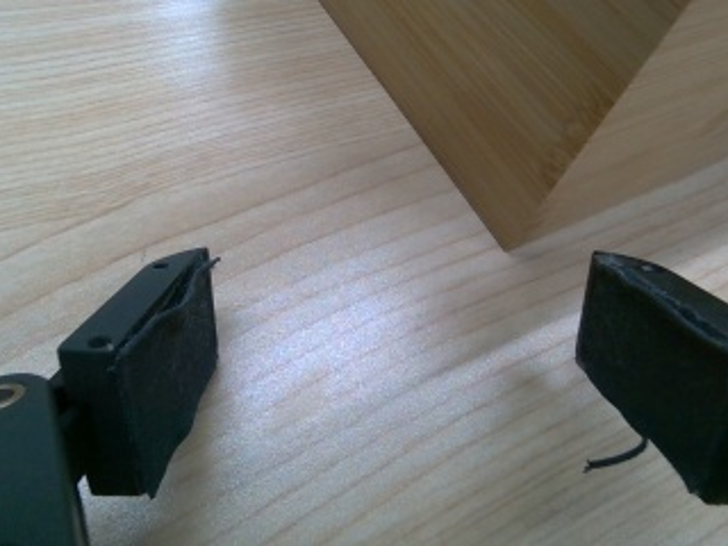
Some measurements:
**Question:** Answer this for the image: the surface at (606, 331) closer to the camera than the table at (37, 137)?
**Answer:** yes

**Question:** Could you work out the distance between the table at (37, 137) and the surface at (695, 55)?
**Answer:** Close to 143 millimeters.

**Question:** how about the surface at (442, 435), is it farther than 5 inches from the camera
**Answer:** no

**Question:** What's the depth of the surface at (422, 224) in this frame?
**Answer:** The camera is 125 millimeters from the surface at (422, 224).

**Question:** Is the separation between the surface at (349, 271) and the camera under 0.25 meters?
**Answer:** yes

